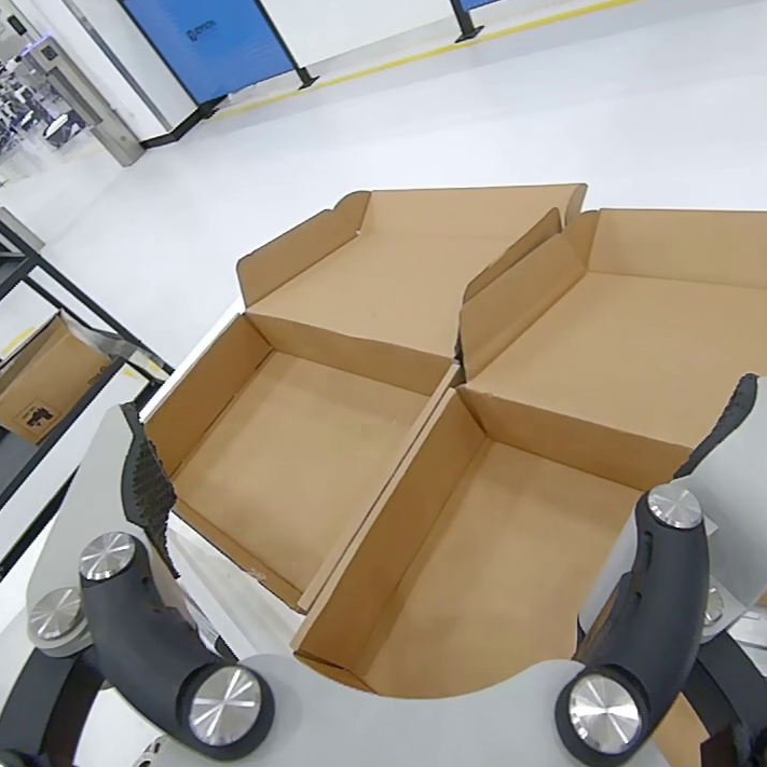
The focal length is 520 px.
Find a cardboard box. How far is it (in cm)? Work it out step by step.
Position in the image: (289, 425)
Opposite edges: (206, 536), (437, 191)
Size in pixels = √((437 − 206)² + (536 − 191)²) = 415 px
Physical size ≈ 45.8 cm
Distance = focal length × physical size / size in pixels = 520 × 45.8 / 415 = 57.4 cm
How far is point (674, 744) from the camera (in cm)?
25.5
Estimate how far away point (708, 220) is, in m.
0.45
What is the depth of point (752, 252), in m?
0.42
